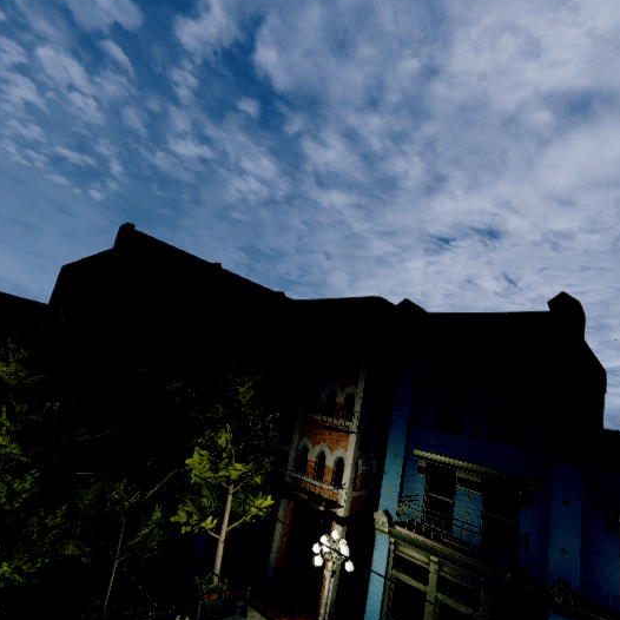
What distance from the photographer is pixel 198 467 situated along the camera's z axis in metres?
11.4

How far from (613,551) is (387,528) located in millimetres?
5924

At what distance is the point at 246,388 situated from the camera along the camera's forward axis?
11.6 meters

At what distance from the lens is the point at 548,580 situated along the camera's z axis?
30.4ft

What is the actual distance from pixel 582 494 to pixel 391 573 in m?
6.28

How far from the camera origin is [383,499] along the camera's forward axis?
1277 centimetres

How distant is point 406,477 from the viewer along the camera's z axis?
1272 centimetres

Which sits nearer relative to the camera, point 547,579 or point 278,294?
point 547,579

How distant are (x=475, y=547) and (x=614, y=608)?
3.09 meters

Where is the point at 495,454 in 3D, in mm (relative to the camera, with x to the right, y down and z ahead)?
(5534, 4273, 11103)

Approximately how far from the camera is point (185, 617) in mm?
11884

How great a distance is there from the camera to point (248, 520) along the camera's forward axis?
44.4 feet

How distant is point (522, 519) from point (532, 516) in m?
0.26

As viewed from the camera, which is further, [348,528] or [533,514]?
[348,528]

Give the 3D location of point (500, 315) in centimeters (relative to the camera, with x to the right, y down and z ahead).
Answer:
(592, 14, 1159)

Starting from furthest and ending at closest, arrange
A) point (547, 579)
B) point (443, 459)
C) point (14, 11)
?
point (14, 11) > point (443, 459) > point (547, 579)

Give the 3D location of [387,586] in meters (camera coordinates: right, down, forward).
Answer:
(2.47, 8.79, 11.95)

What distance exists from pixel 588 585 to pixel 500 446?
3.53 meters

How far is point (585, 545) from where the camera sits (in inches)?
362

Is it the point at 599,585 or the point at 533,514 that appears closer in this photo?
the point at 599,585

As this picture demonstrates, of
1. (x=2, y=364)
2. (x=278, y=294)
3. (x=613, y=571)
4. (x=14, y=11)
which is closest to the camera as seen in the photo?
(x=2, y=364)

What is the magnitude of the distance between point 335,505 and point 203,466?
513 cm

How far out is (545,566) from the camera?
959 centimetres
